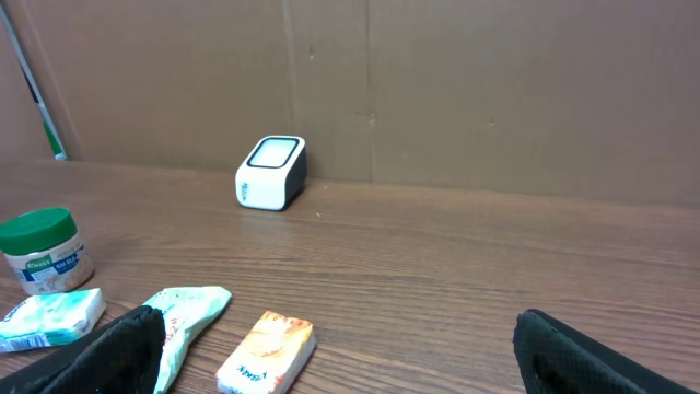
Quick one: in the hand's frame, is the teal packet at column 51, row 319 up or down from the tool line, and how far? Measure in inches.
6.7 inches down
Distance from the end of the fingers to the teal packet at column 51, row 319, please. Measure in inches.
14.6 inches
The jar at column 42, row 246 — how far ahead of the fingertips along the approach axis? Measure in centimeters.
24.1 centimeters
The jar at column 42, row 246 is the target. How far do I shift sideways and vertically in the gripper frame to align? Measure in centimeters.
32.4 centimeters left, 13.2 centimeters down
